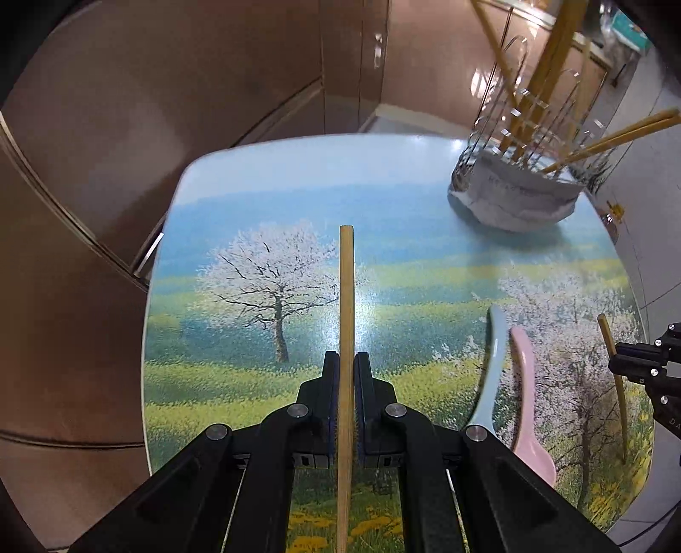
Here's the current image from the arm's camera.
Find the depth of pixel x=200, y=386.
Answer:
16.2 centimeters
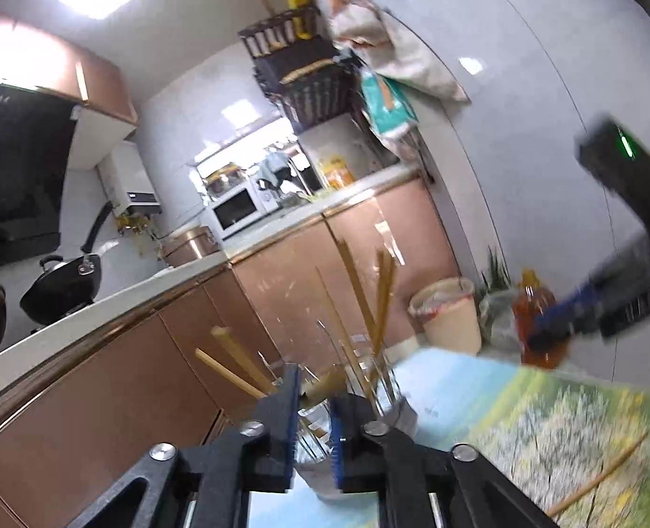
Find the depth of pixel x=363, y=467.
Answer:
6.3 centimeters
